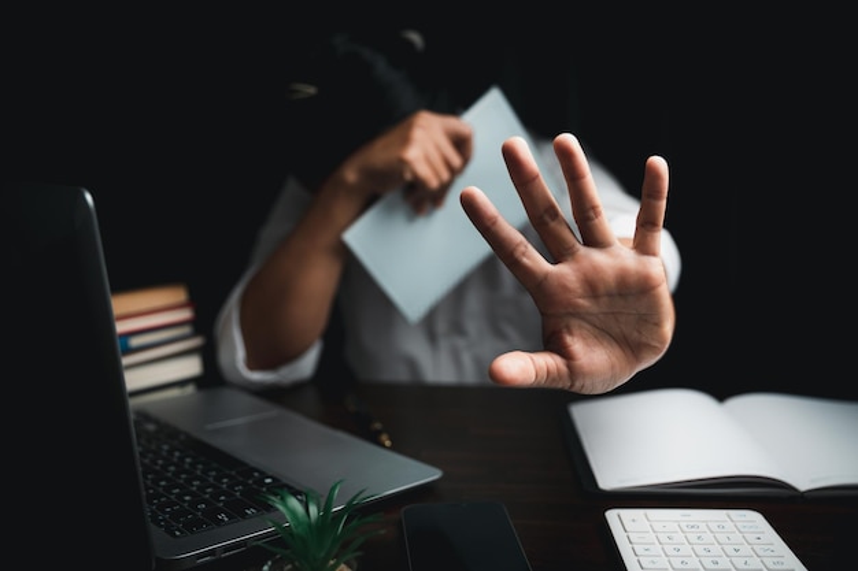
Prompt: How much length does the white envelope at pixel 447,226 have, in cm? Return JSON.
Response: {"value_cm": 23}

